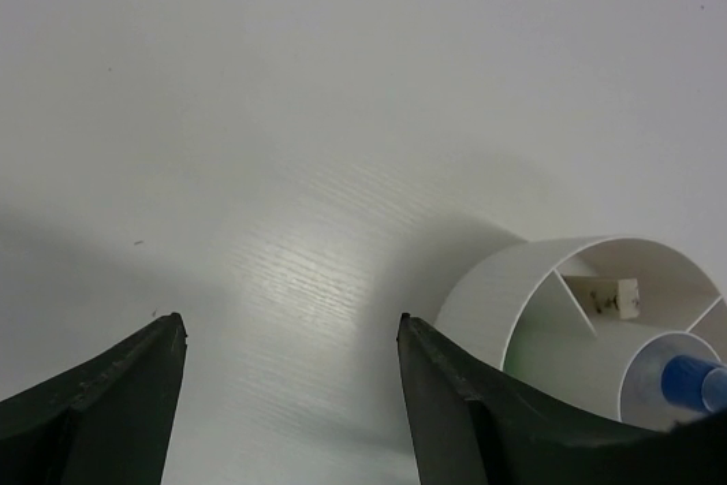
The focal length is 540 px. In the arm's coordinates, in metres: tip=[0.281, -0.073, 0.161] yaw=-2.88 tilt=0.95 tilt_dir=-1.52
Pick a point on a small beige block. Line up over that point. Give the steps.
Small beige block: pixel (619, 295)
Where the gripper would land: (220, 310)
Offset right in the picture ≈ 0.189 m
Offset up in the picture ≈ 0.006 m
Picture right, in the arm's axes = (cos(yaw), sin(yaw)) = (cos(-2.88), sin(-2.88)) = (-0.966, -0.259)
Picture up, in the arm's axes = (-sin(yaw), cos(yaw)) = (0.259, -0.966)
Move = offset right × picture right + offset up × picture up = 0.189 × (-0.966, -0.259) + 0.006 × (0.259, -0.966) = (-0.181, -0.055) m
New position = tip + move = (0.281, -0.073) + (-0.181, -0.055) = (0.100, -0.128) m
Length of the move = √((-0.181)² + (-0.055)²) = 0.189 m
Lined up already (within 0.02 m)? 0.189 ≥ 0.02, so no
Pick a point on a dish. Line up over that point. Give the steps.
Dish: pixel (514, 303)
Where the gripper would land: (220, 310)
Offset right in the picture ≈ 0.122 m
Offset up in the picture ≈ 0.004 m
Picture right, in the arm's axes = (cos(yaw), sin(yaw)) = (cos(-2.88), sin(-2.88)) = (-0.966, -0.259)
Picture up, in the arm's axes = (-sin(yaw), cos(yaw)) = (0.259, -0.966)
Move = offset right × picture right + offset up × picture up = 0.122 × (-0.966, -0.259) + 0.004 × (0.259, -0.966) = (-0.117, -0.035) m
New position = tip + move = (0.281, -0.073) + (-0.117, -0.035) = (0.164, -0.108) m
Length of the move = √((-0.117)² + (-0.035)²) = 0.122 m
Lined up already (within 0.02 m)? 0.122 ≥ 0.02, so no
